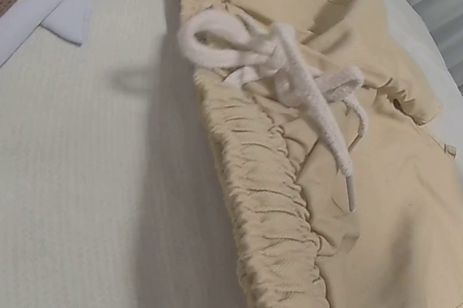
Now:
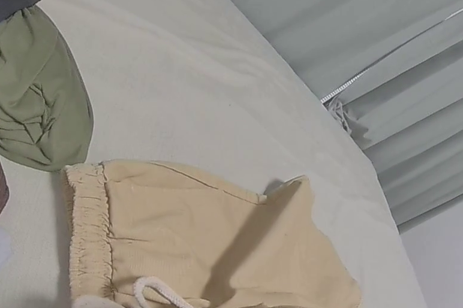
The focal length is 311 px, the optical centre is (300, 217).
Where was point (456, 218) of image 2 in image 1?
out of view
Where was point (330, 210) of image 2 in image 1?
[397, 37]
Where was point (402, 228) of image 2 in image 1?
[460, 89]
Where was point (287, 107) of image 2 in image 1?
out of view
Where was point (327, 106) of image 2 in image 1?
out of view
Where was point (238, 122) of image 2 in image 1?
out of view
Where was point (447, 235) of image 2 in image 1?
out of view
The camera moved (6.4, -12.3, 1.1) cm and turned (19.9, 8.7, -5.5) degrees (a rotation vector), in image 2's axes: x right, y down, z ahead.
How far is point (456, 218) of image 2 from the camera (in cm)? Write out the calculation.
Same point in image 1: out of view, so can't triangulate
Depth: about 212.9 cm
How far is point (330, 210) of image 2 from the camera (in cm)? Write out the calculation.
Same point in image 1: (397, 37)
Lens distortion: too large to triangulate
Depth: about 70.1 cm
